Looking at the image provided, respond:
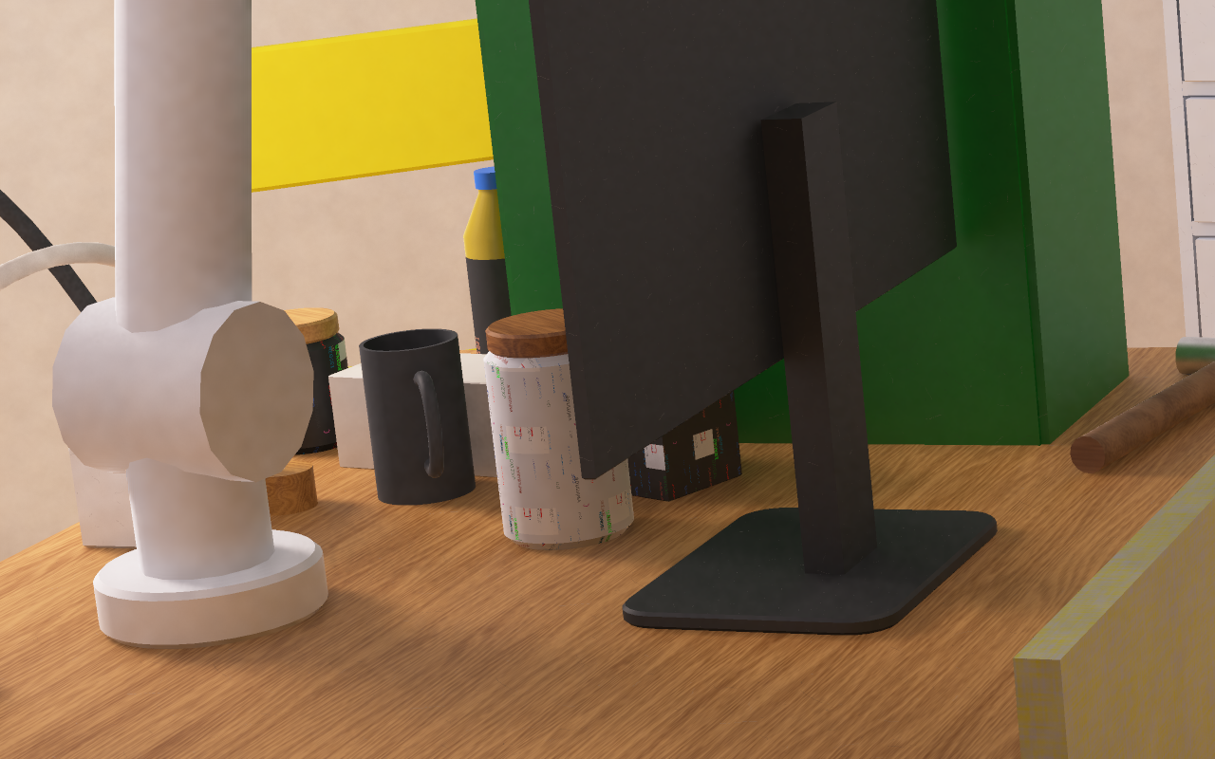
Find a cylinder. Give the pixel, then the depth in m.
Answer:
(291, 489), 2.266 m

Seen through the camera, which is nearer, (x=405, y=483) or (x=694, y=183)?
(x=694, y=183)

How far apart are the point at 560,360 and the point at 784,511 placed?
171 mm

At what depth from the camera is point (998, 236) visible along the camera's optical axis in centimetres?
221.2

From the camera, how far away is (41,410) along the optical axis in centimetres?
492.2

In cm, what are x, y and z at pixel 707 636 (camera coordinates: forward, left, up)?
(190.1, -5.7, -14.6)

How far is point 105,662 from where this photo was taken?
1976 millimetres

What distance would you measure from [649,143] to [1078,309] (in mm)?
605

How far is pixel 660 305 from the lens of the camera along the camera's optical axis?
5.861 feet

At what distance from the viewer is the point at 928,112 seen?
85.10 inches

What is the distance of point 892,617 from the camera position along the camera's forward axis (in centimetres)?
187.7

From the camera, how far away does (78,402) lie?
78.55 inches

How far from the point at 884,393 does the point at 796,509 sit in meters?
0.196

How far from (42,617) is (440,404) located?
31.8 centimetres

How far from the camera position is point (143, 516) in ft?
6.589

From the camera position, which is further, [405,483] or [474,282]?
[474,282]

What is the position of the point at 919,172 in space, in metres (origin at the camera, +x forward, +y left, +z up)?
(2.146, -0.200, 0.133)

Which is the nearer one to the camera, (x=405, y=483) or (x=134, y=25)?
(x=134, y=25)

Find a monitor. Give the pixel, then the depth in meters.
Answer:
(746, 264), 1.892 meters
